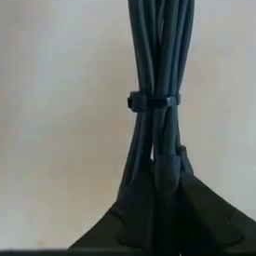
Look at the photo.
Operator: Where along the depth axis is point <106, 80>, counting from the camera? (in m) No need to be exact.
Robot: 0.15 metres
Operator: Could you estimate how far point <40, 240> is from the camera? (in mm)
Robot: 143 millimetres
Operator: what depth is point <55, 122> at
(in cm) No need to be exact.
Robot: 14 centimetres
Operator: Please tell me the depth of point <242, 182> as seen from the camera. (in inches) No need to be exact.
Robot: 6 inches
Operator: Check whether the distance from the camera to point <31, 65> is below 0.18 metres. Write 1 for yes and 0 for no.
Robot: 1
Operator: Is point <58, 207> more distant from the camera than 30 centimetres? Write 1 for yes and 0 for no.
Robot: 0
